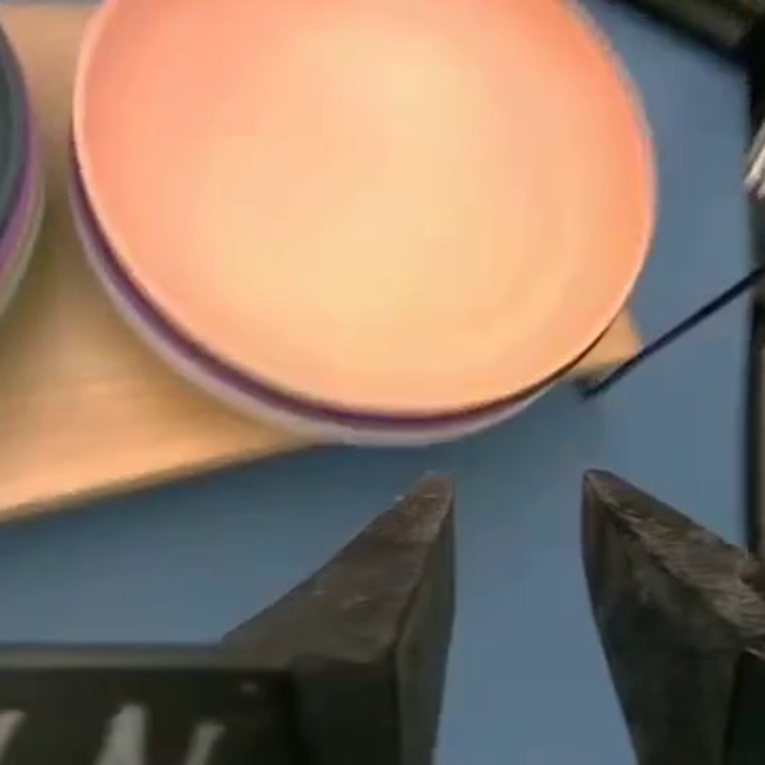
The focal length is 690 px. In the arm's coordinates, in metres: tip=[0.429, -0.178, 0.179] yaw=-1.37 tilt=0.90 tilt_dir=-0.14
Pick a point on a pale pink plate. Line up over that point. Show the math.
Pale pink plate: pixel (366, 160)
Spot straight below the gripper: (308, 646)
Gap right in the image ≈ -0.009 m (as if seen from straight overhead; perspective puts the point's pixel right of the landing spot)
Gap up in the image ≈ 0.175 m
Image right, in the arm's axes = (cos(yaw), sin(yaw)) = (cos(-1.37), sin(-1.37)) = (0.199, -0.980)
Image up, in the arm's axes = (-sin(yaw), cos(yaw)) = (0.980, 0.199)
Move = gap right × image right + gap up × image up = -0.009 × (0.199, -0.980) + 0.175 × (0.980, 0.199) = (0.170, 0.044) m
Goal = tip + move = (0.429, -0.178) + (0.170, 0.044) = (0.599, -0.134) m
Length of the move = √(0.170² + 0.044²) = 0.176 m
Lined up already (within 0.02 m)? 0.176 ≥ 0.02, so no
